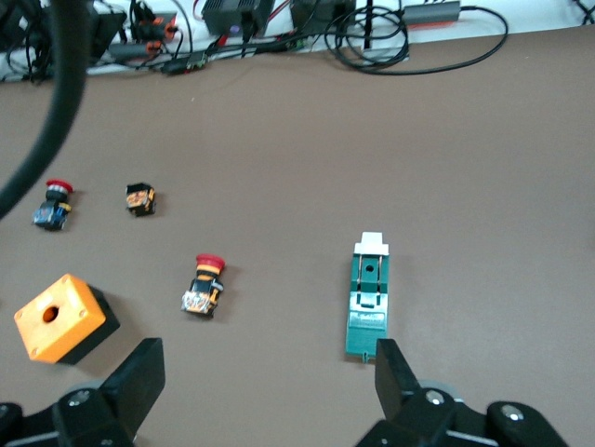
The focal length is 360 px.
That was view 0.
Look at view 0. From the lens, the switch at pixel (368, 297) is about 40.1cm away.
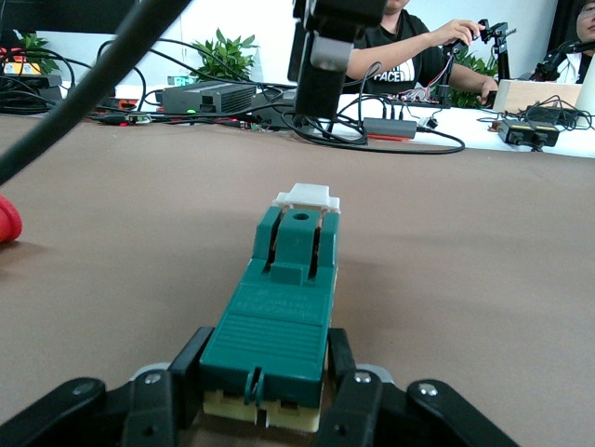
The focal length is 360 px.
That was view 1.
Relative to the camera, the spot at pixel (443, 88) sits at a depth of 115.0cm.
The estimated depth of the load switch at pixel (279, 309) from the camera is 15.0cm.
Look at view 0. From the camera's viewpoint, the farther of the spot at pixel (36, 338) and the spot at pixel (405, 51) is the spot at pixel (405, 51).
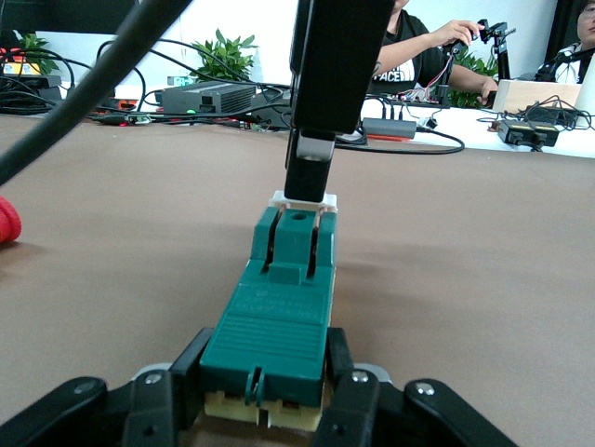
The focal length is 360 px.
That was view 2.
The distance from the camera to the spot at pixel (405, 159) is 49.8cm.
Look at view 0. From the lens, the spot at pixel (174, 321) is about 46.4cm away.
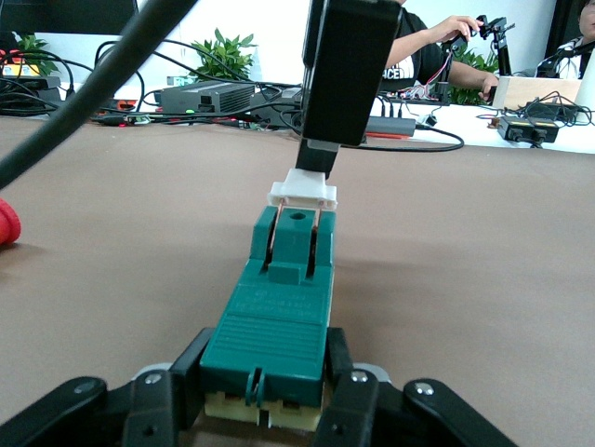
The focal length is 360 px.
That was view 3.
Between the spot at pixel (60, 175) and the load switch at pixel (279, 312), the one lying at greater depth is the spot at pixel (60, 175).
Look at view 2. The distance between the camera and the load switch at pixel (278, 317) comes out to 14.6cm.
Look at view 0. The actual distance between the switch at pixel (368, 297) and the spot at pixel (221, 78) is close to 50.2cm.
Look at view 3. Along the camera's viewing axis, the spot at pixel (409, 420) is 10.3cm out.
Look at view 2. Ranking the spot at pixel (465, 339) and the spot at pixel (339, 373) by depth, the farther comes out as the spot at pixel (465, 339).
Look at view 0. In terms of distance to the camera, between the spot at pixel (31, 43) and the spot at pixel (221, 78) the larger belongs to the spot at pixel (31, 43).
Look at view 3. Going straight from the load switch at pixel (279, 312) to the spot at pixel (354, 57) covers 11.6cm.
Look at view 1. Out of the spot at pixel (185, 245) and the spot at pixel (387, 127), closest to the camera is the spot at pixel (185, 245).
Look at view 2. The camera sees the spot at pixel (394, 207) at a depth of 34.1cm.
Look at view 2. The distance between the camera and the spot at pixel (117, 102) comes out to 72.3cm.
